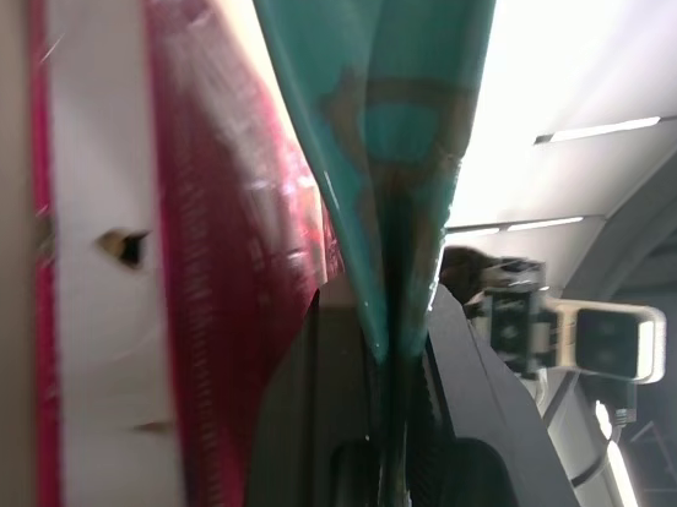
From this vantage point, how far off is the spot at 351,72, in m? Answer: Somewhere near 0.08 metres.
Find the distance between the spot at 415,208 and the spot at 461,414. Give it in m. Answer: 0.03 metres
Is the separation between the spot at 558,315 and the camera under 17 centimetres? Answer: no
